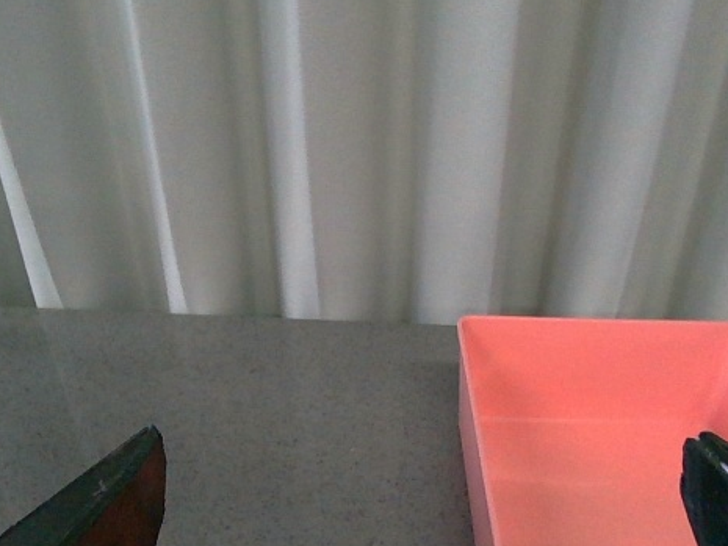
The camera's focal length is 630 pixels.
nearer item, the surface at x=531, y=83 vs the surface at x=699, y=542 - The surface at x=699, y=542.
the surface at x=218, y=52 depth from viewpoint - 25 in.
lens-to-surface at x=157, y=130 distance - 25 in.
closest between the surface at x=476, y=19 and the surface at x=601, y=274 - The surface at x=476, y=19.
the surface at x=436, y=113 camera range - 25 in.
